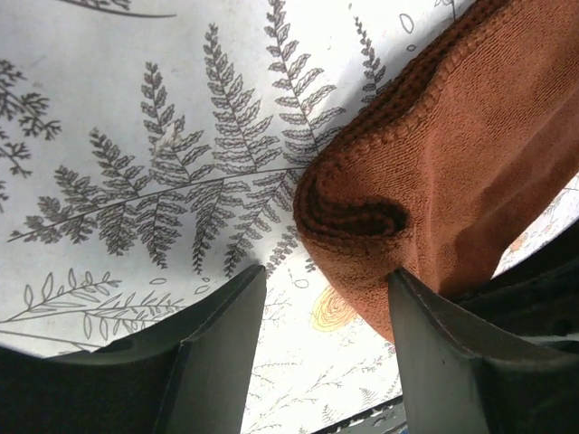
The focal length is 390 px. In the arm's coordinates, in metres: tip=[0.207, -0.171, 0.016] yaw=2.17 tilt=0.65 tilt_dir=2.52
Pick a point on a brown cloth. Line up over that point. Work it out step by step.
Brown cloth: at (427, 185)
Spot straight below the gripper: (325, 271)
Gap right in the image ≈ 0.051 m
Gap up in the image ≈ 0.021 m
Image right, in the arm's axes = (cos(yaw), sin(yaw)) = (cos(2.17), sin(2.17)) = (-0.564, 0.826)
Image up, in the arm's axes = (-sin(yaw), cos(yaw)) = (-0.826, -0.564)
Move = gap right · image right + gap up · image up = 0.051 · (-0.564, 0.826) + 0.021 · (-0.826, -0.564) = (-0.046, 0.030) m
Goal = tip + move = (0.207, -0.171) + (-0.046, 0.030) = (0.161, -0.141) m
Length of the move = √((-0.046)² + 0.030²) = 0.055 m
Lined up before the move (within 0.02 m)? 0.055 ≥ 0.02, so no
